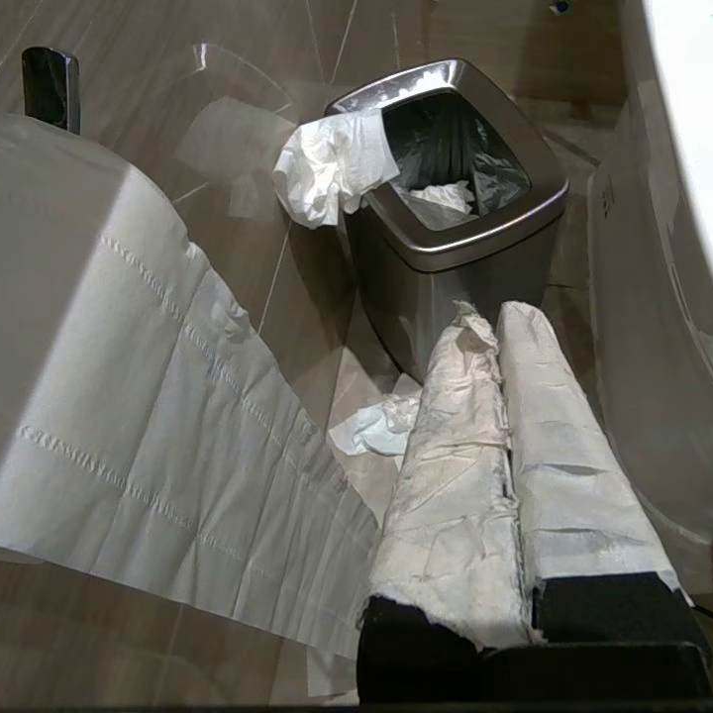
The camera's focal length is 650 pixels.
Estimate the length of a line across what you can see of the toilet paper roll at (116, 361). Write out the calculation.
Actual span ≈ 10.4 cm
Endpoints: (61, 565), (163, 194)
Apparent span = √((163 − 61)² + (565 − 194)²) = 385 px
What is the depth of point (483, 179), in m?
0.690
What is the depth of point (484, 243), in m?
0.557
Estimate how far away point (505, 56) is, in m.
1.051
